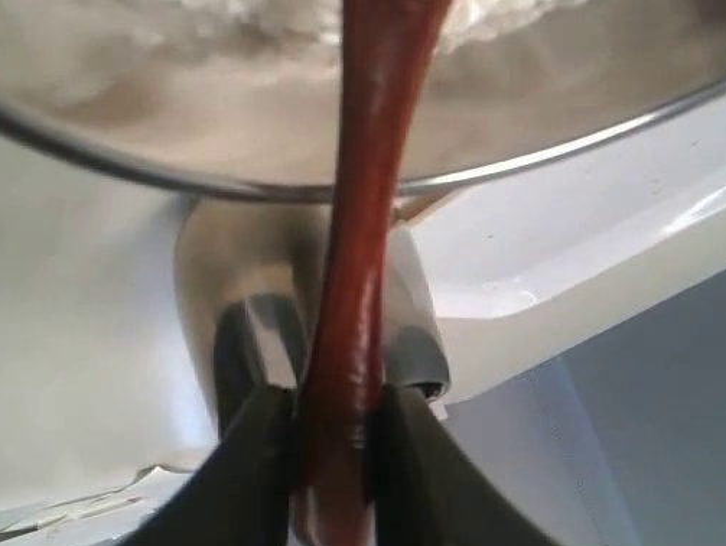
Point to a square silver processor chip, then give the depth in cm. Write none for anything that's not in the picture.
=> none
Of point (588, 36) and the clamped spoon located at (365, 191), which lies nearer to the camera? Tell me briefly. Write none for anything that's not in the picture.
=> The nearer one is the clamped spoon located at (365, 191).
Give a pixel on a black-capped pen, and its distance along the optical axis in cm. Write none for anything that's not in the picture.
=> none
